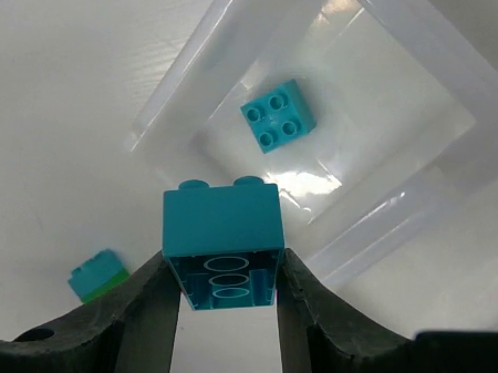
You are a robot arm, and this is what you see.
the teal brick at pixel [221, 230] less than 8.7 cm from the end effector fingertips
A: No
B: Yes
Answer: B
